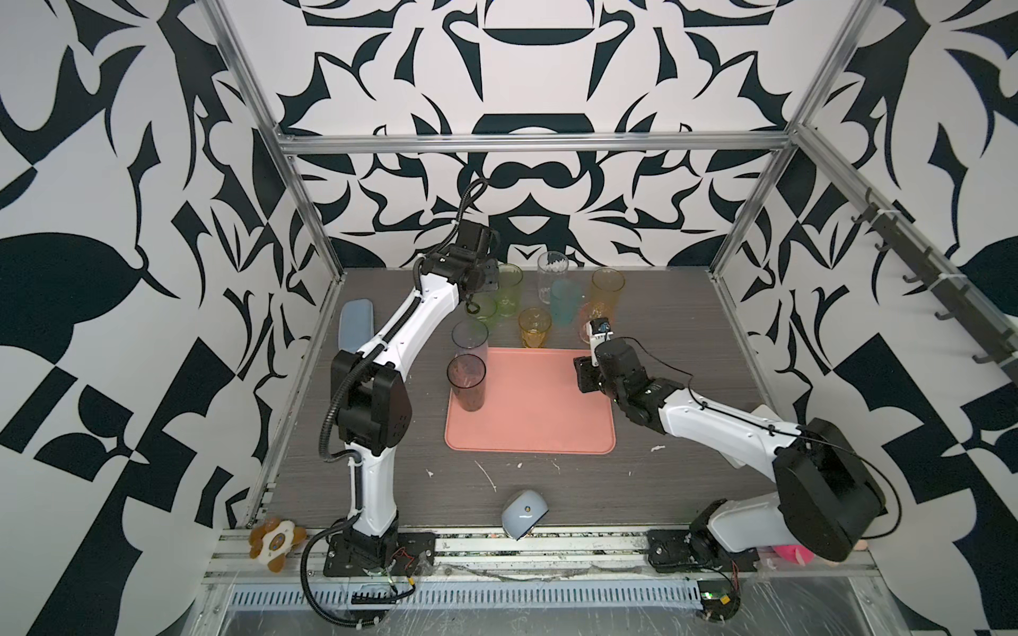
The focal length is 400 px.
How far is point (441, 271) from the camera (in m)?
0.644
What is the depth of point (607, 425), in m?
0.914
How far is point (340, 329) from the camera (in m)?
1.062
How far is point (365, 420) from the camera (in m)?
0.525
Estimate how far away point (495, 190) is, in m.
1.088
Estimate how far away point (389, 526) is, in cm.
65.7
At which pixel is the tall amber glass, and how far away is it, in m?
(608, 282), 1.028 m
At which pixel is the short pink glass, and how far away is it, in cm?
(593, 311), 106.4 cm
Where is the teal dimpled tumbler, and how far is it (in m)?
(565, 293), 1.059 m
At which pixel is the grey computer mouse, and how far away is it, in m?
(521, 512), 0.715 m
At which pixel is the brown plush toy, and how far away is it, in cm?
(270, 541), 74.0 cm
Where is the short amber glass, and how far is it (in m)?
(535, 324), 1.076 m
